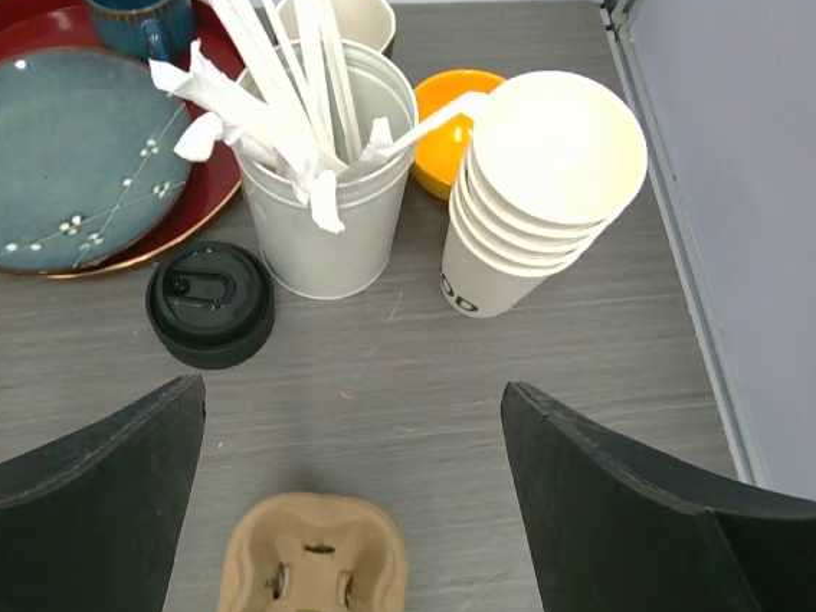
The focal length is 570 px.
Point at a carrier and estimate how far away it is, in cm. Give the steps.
Pixel: (313, 583)
Opposite edges: (222, 583), (406, 583)
Apparent size = 406 - 222 = 184 px
Physical size ≈ 10.4 cm
Distance = focal length * physical size / apparent size = 570 * 10.4 / 184 = 32.2 cm
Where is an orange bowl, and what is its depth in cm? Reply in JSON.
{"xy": [439, 92], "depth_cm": 44.8}
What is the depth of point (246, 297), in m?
0.388
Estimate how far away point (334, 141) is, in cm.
35.7
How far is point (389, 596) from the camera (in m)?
0.315
